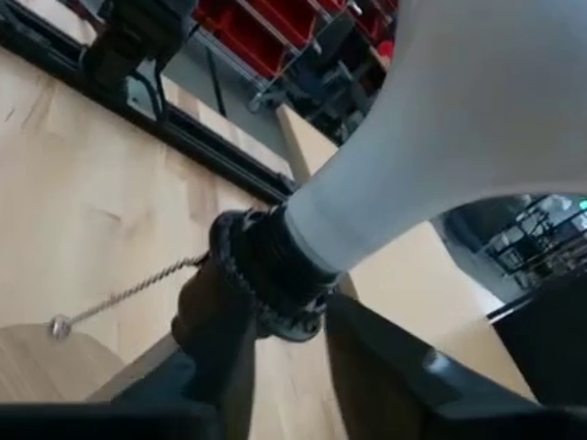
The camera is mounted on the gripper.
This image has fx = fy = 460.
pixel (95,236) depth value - 0.376 m
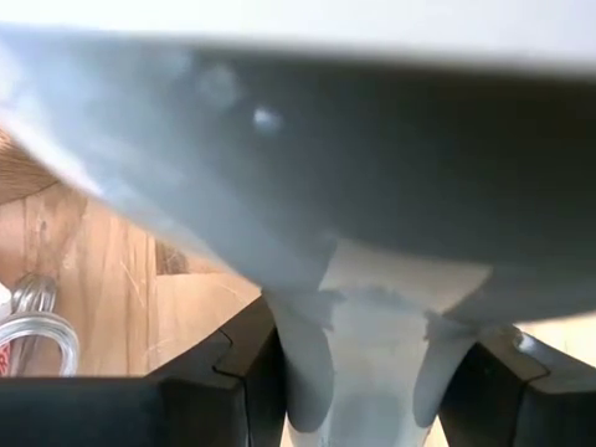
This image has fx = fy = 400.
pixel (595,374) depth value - 0.058 m
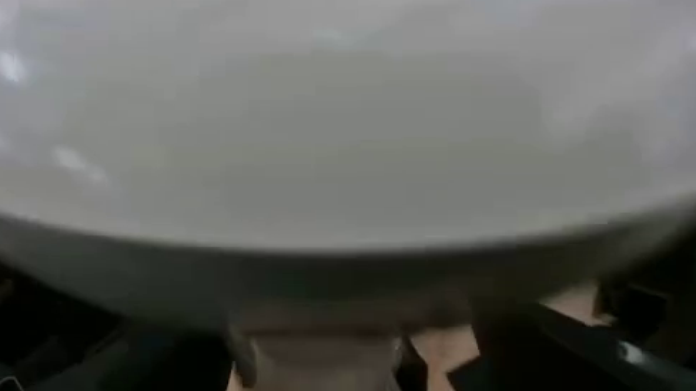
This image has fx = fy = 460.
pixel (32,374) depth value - 0.344 m
